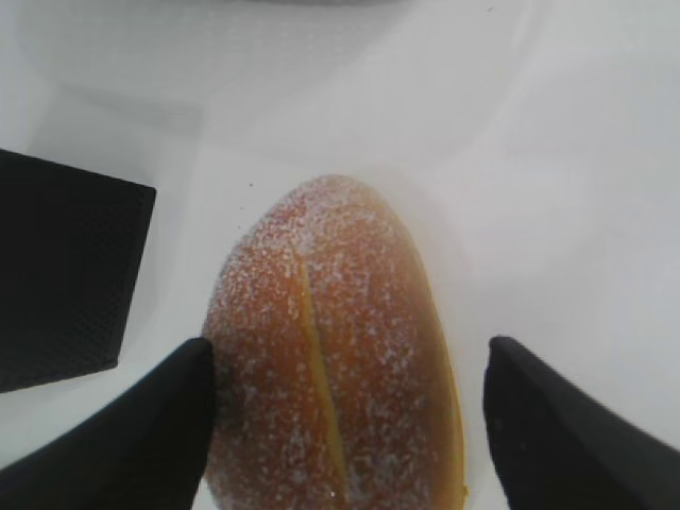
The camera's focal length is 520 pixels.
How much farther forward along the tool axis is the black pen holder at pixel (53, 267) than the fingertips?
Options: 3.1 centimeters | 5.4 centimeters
5.4 centimeters
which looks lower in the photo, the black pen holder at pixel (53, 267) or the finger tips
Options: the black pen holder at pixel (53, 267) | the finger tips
the finger tips
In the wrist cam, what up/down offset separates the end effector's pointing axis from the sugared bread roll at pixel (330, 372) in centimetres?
up 0.9 centimeters
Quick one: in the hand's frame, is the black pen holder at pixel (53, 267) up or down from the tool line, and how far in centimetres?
up 0.3 centimeters
